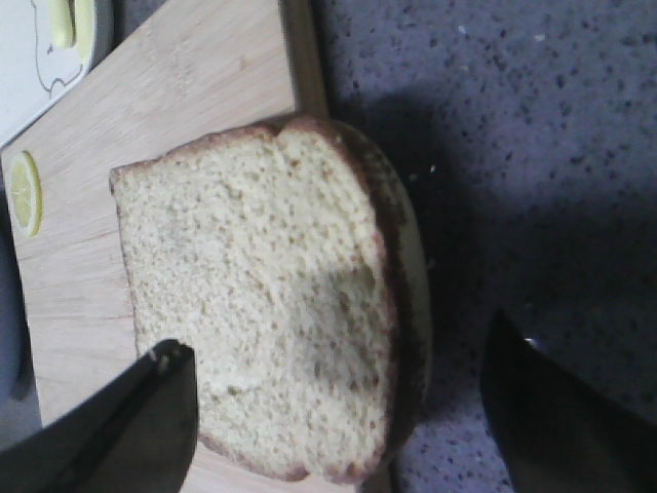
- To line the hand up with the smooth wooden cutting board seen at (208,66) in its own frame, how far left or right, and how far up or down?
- left by 49 mm and up by 63 mm
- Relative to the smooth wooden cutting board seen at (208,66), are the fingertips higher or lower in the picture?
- lower
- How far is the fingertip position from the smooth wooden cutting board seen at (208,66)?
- ~137 mm
